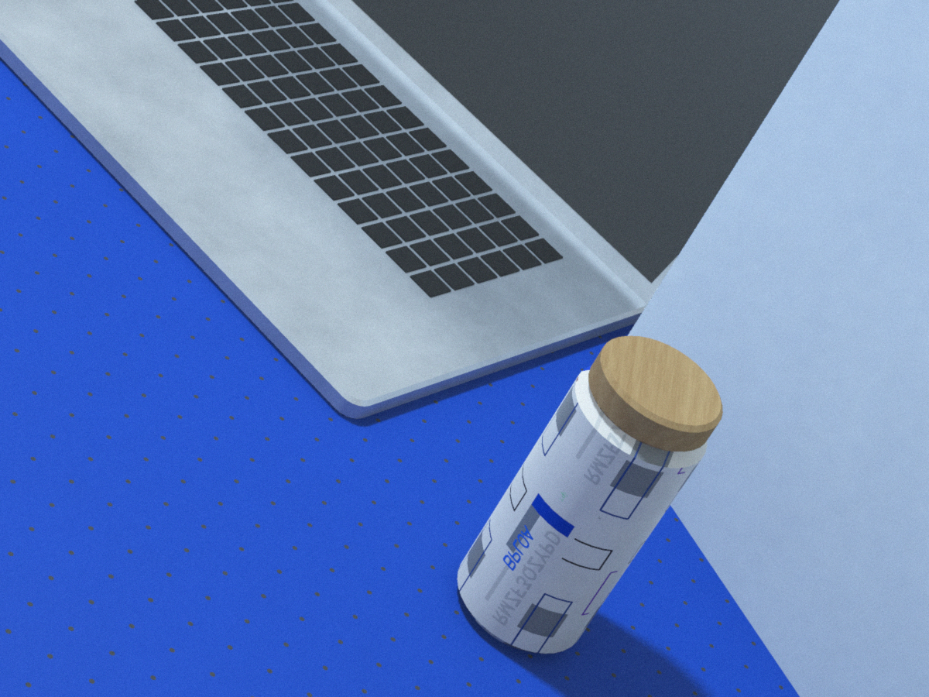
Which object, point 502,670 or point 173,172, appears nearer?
point 502,670

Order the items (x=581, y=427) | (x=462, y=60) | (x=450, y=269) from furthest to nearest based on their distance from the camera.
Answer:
(x=462, y=60), (x=450, y=269), (x=581, y=427)

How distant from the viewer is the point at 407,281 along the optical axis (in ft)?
3.793

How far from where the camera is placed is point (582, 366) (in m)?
1.190

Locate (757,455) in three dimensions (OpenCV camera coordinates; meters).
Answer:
(0.137, 0.050, 1.084)

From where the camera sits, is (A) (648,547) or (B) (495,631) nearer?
(B) (495,631)

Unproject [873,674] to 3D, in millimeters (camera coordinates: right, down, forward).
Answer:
(182, 145, 1027)

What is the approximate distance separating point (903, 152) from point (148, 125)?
14.97 inches

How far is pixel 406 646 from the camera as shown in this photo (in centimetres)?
97.2

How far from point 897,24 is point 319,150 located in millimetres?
332

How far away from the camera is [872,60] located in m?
1.028

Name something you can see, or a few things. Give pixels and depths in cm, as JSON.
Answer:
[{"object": "laptop", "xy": [417, 159], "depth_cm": 124.7}]

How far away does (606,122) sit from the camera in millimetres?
1268

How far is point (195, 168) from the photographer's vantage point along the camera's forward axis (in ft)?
3.770

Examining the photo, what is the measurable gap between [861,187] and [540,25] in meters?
0.311

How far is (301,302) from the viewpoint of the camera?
1103 millimetres

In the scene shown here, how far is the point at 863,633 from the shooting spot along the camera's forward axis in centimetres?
103.2

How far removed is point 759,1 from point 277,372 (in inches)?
14.33
